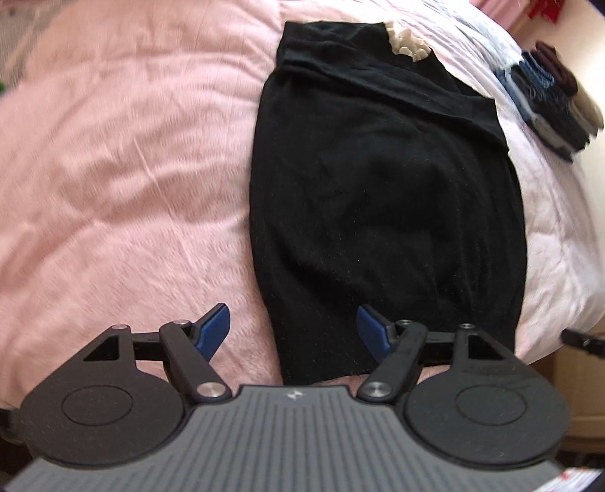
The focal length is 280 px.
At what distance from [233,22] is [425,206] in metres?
0.374

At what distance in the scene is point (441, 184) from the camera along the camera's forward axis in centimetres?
28.3

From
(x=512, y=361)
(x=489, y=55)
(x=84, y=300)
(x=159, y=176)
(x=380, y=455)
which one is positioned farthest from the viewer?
(x=489, y=55)

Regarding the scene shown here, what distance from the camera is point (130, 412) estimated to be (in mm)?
48

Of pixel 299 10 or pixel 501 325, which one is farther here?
pixel 299 10

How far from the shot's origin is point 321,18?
361mm

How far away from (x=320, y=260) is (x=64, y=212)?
0.756 ft

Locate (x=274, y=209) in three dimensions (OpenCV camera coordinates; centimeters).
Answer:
(-2.0, -3.4, 23.6)

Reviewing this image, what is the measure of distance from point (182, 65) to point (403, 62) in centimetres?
34.8

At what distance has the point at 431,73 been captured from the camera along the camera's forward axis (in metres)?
0.392

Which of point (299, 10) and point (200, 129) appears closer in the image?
point (200, 129)

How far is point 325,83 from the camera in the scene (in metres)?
0.307

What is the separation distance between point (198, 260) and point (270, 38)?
1.092ft

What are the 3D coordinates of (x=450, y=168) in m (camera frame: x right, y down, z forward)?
(0.185, -0.099, 0.300)

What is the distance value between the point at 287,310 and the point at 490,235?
0.906ft

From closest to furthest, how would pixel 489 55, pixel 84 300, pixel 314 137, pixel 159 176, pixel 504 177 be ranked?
1. pixel 84 300
2. pixel 159 176
3. pixel 314 137
4. pixel 504 177
5. pixel 489 55

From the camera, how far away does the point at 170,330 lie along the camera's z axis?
0.092m

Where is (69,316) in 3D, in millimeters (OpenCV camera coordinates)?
(-180, 53, 165)

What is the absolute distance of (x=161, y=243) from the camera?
20.4 cm

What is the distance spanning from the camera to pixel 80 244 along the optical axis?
0.605 feet

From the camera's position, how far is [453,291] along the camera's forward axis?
10.28 inches

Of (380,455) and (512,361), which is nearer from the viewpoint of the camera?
(380,455)

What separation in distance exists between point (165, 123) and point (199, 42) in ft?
0.550
